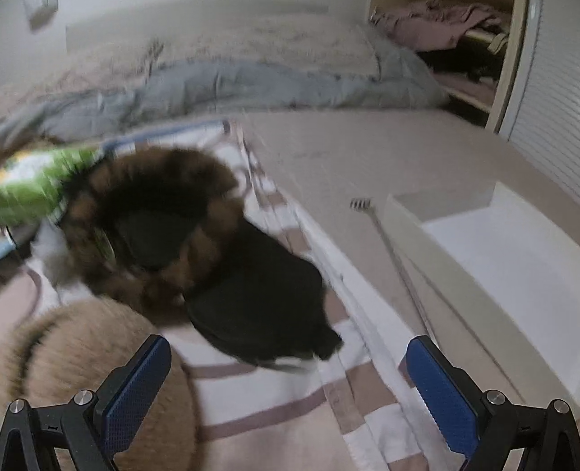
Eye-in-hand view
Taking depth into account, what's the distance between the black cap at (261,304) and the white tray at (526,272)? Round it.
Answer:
Estimated: 35cm.
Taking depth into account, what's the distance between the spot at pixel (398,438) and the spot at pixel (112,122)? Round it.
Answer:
Estimated: 82cm.
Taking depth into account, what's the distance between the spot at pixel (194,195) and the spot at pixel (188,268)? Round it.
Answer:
Estimated: 7cm.
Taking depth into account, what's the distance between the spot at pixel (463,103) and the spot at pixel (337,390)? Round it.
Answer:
Estimated: 106cm.
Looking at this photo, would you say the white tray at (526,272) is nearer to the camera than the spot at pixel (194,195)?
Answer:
no
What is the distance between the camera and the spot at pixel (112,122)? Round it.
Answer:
About 58cm.
